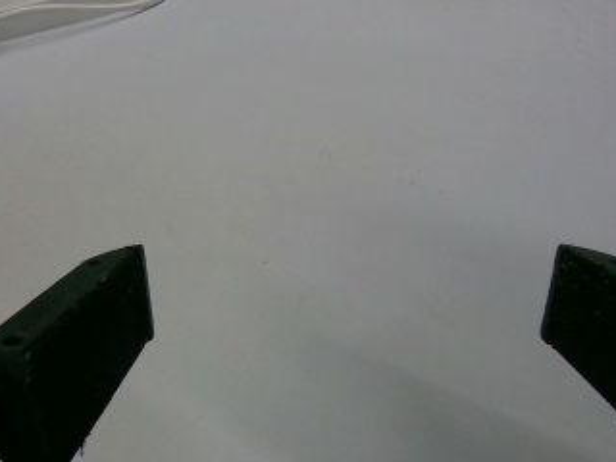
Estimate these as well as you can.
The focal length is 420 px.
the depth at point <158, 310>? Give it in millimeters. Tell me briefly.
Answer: In camera coordinates, point <158, 310> has a depth of 170 millimeters.
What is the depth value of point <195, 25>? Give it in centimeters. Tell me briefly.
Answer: Point <195, 25> has a depth from the camera of 36.1 centimeters.
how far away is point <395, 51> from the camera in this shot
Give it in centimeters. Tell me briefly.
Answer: The z-distance from the camera to point <395, 51> is 28.8 centimeters.
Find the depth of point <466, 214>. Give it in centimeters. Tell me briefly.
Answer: The depth of point <466, 214> is 18.3 centimeters.
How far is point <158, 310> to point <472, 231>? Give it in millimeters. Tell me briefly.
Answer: A straight line from point <158, 310> to point <472, 231> would be 134 millimeters long.
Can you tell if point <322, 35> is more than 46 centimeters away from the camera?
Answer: no
